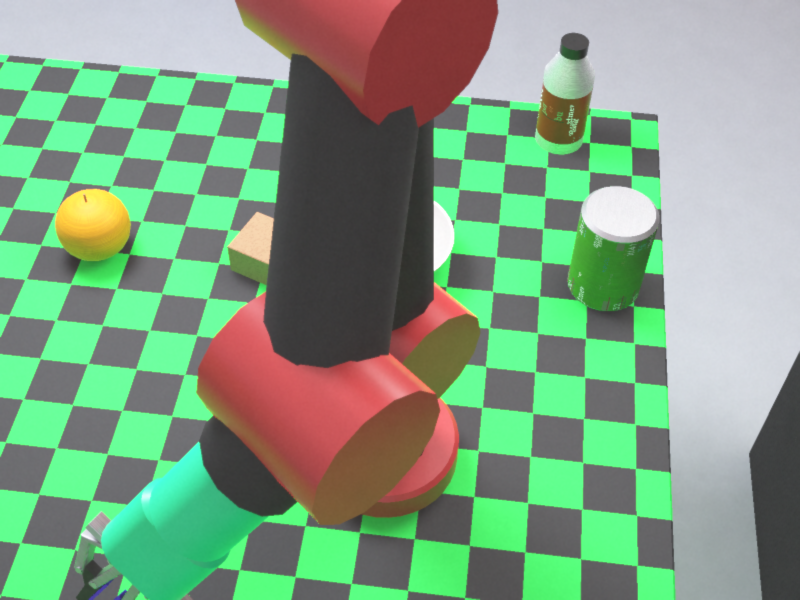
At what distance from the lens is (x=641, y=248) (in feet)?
3.388

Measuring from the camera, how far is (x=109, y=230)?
109.6 centimetres

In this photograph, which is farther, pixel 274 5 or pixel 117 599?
pixel 117 599

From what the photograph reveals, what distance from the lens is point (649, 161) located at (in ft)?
4.077

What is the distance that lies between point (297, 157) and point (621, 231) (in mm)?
502

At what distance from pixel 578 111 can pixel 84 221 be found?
53.7 cm

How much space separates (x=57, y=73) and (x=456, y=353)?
742 millimetres

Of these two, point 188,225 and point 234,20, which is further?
point 234,20

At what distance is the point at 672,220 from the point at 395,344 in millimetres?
1507

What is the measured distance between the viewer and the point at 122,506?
0.958 m

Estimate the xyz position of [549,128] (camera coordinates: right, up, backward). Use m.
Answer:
(0.167, 0.192, -1.226)

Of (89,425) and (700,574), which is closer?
(89,425)

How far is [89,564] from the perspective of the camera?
771 mm

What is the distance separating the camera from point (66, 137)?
1.256 meters

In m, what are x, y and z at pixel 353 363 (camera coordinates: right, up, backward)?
(-0.026, -0.036, -0.614)

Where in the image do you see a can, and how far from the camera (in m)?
(612,248), 1.028 m

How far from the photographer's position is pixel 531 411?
3.367 ft

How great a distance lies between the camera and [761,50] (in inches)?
99.31
